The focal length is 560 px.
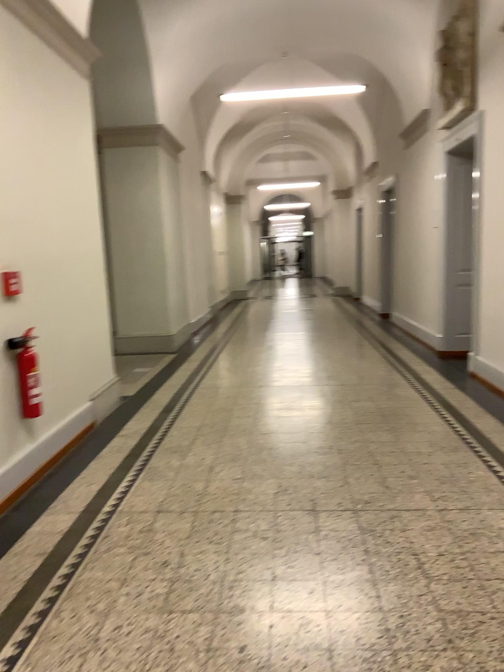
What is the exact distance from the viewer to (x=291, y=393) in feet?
16.3

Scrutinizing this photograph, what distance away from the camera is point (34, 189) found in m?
3.52

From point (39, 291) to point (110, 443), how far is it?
3.76ft

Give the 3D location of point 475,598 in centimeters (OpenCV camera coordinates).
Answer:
(82, 99, 205)

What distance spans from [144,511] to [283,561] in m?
0.85

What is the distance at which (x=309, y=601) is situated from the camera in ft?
6.80

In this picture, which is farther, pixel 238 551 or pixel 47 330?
pixel 47 330

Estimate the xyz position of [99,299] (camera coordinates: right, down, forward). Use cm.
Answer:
(-130, -25, 480)

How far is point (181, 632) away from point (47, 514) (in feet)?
4.00

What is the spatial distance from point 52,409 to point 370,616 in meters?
2.47

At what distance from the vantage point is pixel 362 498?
2898 millimetres

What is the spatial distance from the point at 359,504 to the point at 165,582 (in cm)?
109

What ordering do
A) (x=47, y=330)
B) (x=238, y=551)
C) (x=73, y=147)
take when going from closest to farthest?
1. (x=238, y=551)
2. (x=47, y=330)
3. (x=73, y=147)

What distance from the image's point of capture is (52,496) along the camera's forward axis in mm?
3057

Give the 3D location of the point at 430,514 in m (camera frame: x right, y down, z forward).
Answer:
(0.87, 0.90, 2.71)

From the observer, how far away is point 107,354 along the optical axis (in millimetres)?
4984

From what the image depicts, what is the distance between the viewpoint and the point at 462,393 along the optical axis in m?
4.84

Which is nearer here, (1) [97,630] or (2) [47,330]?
(1) [97,630]

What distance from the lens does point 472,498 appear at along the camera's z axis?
9.40 feet

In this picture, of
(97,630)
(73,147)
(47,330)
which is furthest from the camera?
(73,147)

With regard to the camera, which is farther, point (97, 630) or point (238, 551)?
point (238, 551)

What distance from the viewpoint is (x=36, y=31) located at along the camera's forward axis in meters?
3.68

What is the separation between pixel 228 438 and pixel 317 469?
828mm
